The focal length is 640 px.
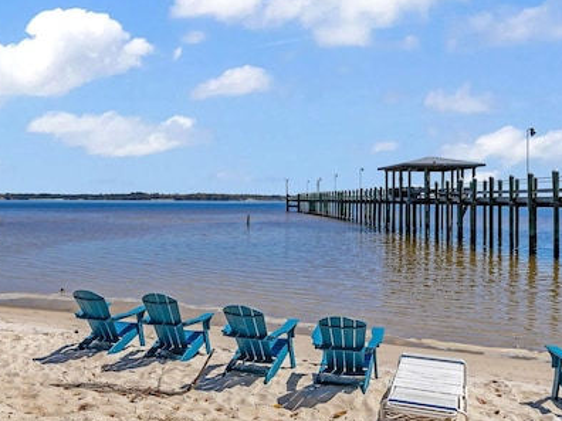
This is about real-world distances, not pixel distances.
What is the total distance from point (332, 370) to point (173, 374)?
5.62 ft

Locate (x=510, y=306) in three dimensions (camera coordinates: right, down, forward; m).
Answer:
(4.67, 1.98, 13.39)

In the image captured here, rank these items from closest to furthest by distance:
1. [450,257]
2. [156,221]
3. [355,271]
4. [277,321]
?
[277,321]
[355,271]
[450,257]
[156,221]

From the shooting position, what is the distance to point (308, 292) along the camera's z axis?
592 inches

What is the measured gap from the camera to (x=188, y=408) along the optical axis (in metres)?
5.60

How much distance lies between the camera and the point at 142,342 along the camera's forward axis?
26.5 feet

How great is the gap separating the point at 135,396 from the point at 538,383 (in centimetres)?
443

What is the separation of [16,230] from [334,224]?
2384cm

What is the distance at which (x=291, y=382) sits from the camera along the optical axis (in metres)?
6.70

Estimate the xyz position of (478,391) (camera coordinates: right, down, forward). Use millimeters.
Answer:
(1983, 1829, 6568)

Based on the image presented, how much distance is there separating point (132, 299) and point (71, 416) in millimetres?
8878

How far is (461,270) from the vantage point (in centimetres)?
1994

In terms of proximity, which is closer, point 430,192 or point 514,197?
point 514,197

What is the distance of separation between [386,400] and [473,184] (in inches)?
982

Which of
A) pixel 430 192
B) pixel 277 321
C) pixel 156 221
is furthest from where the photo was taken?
pixel 156 221

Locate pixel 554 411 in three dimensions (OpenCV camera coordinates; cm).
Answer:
(249, 184, 601)

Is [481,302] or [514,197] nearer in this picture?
[481,302]

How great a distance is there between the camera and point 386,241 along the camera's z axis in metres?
31.8

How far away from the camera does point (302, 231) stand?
1645 inches

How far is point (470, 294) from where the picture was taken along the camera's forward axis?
1507cm

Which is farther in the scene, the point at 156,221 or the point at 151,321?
the point at 156,221

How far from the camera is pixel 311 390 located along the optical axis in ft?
21.0

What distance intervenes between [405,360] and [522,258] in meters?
19.0
